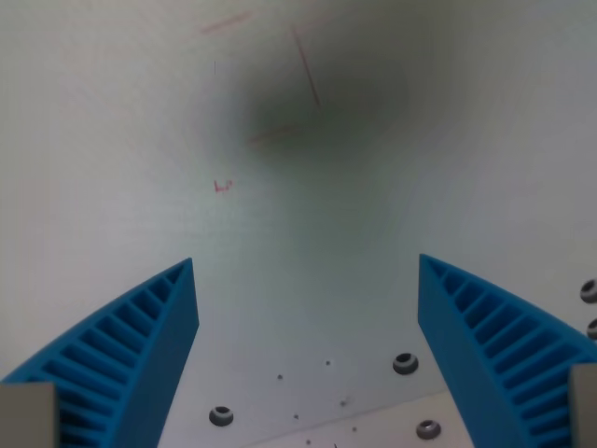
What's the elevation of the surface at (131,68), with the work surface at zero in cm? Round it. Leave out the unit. 0
